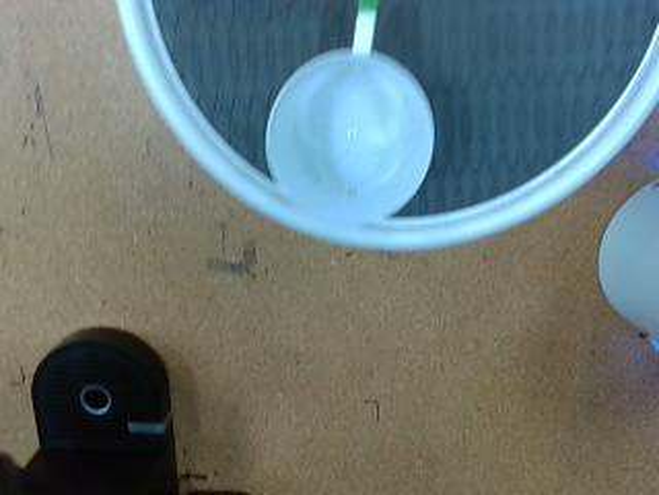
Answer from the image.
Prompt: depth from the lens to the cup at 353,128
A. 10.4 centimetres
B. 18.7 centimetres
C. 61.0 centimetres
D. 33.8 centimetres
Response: D. 33.8 centimetres

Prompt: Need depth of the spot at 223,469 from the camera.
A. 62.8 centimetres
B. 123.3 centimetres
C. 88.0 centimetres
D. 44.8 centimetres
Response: A. 62.8 centimetres

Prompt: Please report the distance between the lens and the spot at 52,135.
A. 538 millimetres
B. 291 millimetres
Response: A. 538 millimetres

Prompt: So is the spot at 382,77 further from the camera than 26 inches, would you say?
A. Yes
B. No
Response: B. No

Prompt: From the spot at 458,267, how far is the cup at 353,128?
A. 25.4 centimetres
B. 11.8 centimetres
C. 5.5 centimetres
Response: A. 25.4 centimetres

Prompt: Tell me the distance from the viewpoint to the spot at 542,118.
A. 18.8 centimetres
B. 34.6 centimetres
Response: B. 34.6 centimetres

